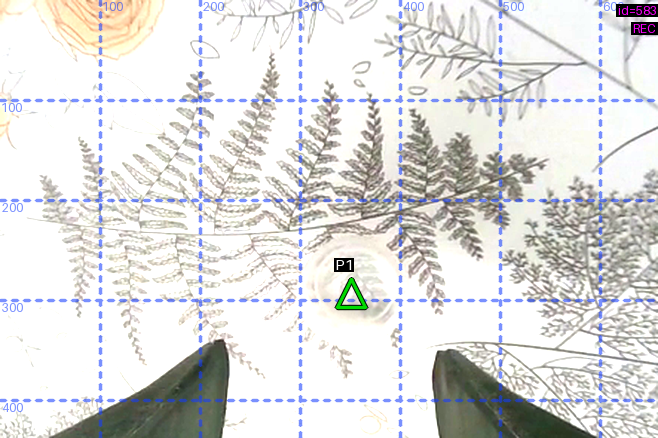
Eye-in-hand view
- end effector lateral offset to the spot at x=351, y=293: Right: 6 millimeters.
